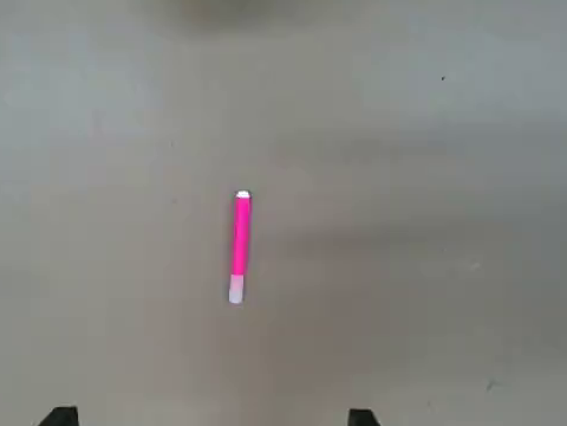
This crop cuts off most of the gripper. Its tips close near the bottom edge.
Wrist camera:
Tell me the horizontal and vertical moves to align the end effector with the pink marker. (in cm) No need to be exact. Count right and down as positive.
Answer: 0, -6
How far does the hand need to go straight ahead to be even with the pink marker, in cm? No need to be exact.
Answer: 38
